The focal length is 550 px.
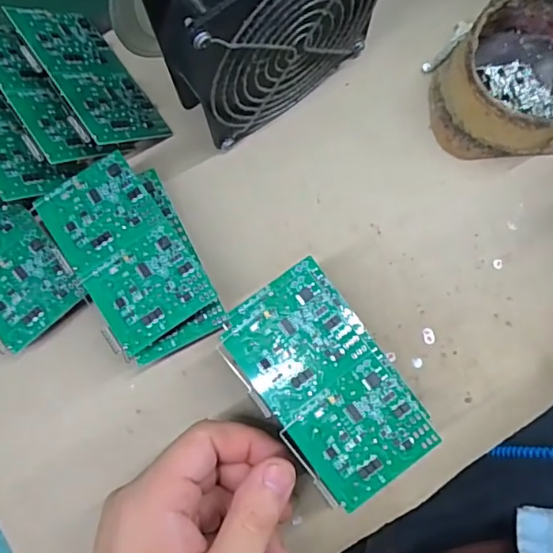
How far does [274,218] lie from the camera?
0.334 meters

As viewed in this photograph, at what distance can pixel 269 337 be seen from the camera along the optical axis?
10.62 inches

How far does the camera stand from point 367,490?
0.254 metres

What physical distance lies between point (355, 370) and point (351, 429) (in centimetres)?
2.8

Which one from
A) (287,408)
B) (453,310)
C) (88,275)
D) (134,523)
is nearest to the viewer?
(134,523)

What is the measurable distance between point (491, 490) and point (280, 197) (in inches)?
12.20

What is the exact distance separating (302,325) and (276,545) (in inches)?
4.39

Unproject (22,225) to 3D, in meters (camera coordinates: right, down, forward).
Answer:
(-0.146, -0.029, 0.314)

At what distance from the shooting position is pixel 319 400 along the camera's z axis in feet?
0.863

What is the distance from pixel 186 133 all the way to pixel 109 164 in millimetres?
58

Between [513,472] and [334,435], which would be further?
[513,472]

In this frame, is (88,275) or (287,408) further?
(88,275)

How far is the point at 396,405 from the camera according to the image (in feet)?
0.847

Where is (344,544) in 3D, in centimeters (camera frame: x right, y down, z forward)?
(3.9, 15.4, 31.2)

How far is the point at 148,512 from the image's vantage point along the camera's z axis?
241mm

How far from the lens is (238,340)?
272 mm

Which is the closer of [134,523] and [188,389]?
[134,523]

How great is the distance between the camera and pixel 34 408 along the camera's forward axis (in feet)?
1.029

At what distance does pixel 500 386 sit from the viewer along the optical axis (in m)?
0.315

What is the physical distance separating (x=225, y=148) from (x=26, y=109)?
0.114m

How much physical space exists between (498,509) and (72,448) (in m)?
0.343

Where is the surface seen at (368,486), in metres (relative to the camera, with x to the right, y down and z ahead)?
(0.043, 0.098, 0.254)

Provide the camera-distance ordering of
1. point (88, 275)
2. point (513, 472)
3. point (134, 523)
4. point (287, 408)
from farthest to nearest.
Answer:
point (513, 472), point (88, 275), point (287, 408), point (134, 523)
